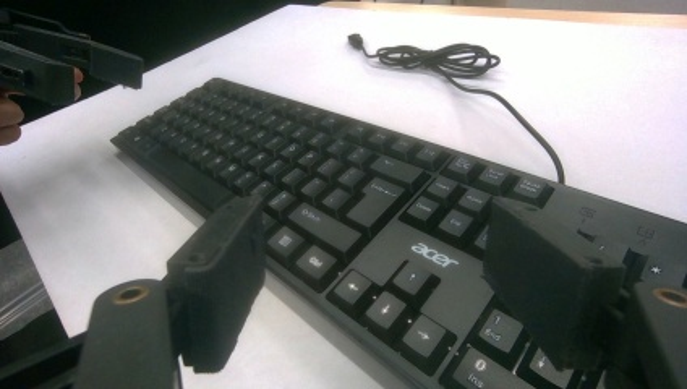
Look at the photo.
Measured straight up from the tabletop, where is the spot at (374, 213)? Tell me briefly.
Measured up from the tabletop, the spot at (374, 213) is at 2.0cm.
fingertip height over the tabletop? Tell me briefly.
The tool tip's height over the tabletop is 7.6cm.
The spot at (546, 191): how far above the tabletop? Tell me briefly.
Measured up from the tabletop, the spot at (546, 191) is at 2.0cm.
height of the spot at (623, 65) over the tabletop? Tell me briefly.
Measured up from the tabletop, the spot at (623, 65) is at 0.0cm.
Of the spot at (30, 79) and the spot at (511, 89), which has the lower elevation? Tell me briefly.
The one that's lower is the spot at (511, 89).
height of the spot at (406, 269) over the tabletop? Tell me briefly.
Relative to the tabletop, the height of the spot at (406, 269) is 1.7cm.
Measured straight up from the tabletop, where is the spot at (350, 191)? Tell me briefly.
Measured up from the tabletop, the spot at (350, 191) is at 1.8cm.
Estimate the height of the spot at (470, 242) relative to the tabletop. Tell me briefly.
The spot at (470, 242) is 1.8cm above the tabletop.
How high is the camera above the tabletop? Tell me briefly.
The lens's height over the tabletop is 15.7cm.
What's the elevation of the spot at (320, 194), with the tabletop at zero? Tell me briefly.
Relative to the tabletop, the height of the spot at (320, 194) is 1.9cm.
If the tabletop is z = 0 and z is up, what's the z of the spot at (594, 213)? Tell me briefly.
Measured up from the tabletop, the spot at (594, 213) is at 1.9cm.
